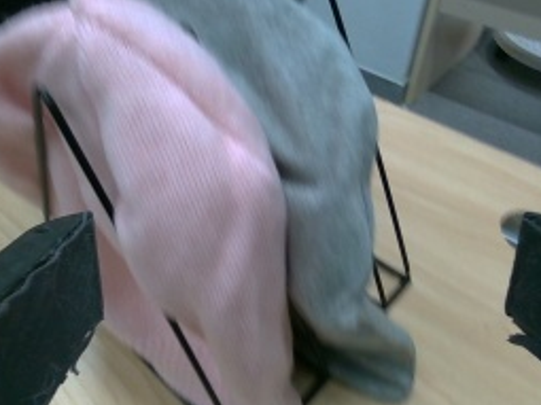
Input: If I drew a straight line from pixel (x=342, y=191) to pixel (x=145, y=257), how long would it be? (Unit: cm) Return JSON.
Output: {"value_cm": 7.7}
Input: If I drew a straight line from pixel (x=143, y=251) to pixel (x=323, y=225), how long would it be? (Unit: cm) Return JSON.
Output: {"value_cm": 6.7}
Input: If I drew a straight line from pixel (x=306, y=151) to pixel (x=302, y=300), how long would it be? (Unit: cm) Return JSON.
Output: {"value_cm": 5.9}
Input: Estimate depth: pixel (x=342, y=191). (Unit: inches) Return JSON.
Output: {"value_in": 7.0}
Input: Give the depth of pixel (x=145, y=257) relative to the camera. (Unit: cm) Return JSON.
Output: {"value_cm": 16.2}
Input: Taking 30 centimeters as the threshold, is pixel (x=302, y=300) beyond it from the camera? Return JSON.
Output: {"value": false}
